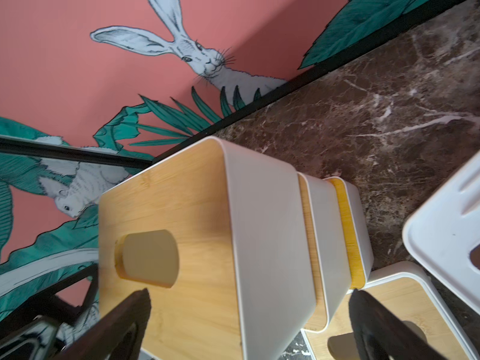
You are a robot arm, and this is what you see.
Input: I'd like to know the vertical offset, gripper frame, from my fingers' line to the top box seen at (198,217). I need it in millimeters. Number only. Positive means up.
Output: 19
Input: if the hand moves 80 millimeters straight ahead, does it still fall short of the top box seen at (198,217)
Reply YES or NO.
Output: NO
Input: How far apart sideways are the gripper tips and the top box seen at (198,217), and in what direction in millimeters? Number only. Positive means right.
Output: -29
